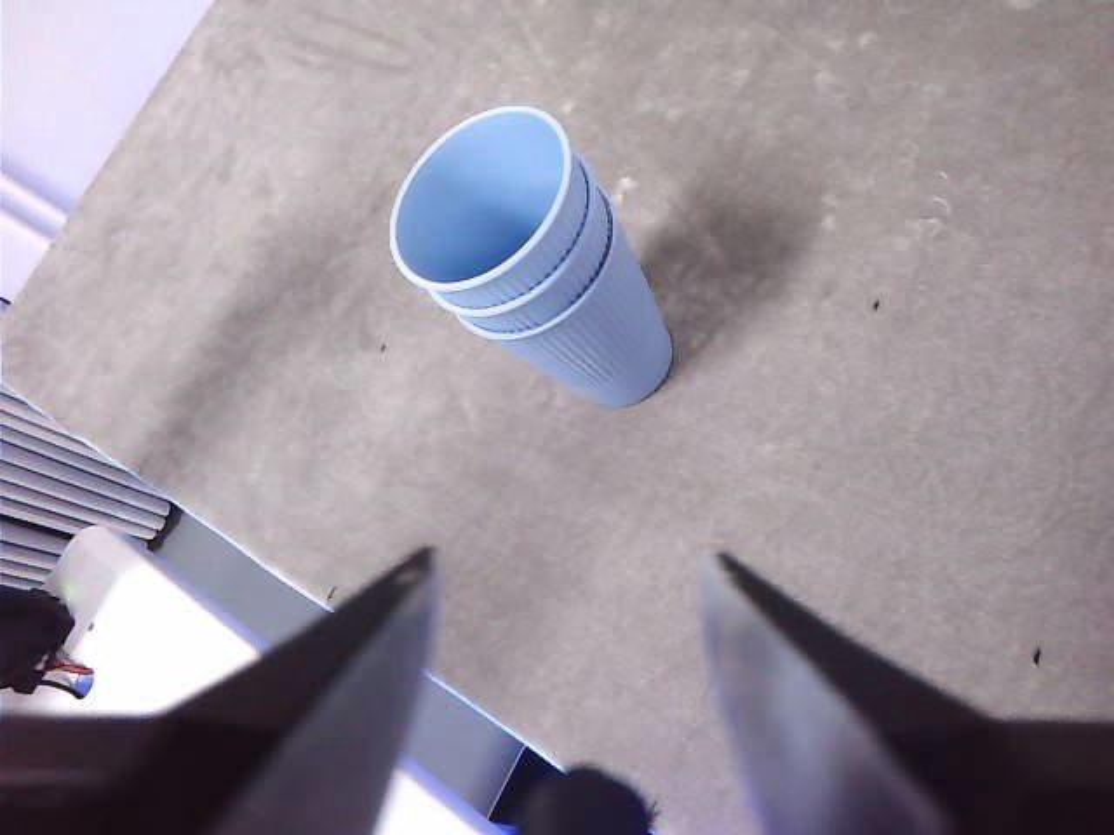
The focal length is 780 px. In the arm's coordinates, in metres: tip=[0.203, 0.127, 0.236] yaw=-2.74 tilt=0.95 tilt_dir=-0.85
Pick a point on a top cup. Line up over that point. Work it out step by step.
Top cup: at (489, 209)
Where the gripper would land: (793, 735)
Gap right in the image: about -0.085 m
Gap up in the image: about 0.204 m
Image right, in the arm's axes = (cos(yaw), sin(yaw)) = (cos(-2.74), sin(-2.74)) = (-0.920, -0.391)
Image up, in the arm's axes = (-sin(yaw), cos(yaw)) = (0.391, -0.920)
Move = gap right * image right + gap up * image up = -0.085 * (-0.920, -0.391) + 0.204 * (0.391, -0.920) = (0.158, -0.154) m
New position = tip + move = (0.203, 0.127) + (0.158, -0.154) = (0.361, -0.027) m
Distance to move = sqrt(0.158^2 + (-0.154)^2) = 0.221 m
Lined up before the move (within 0.02 m)? 0.221 >= 0.02, so no
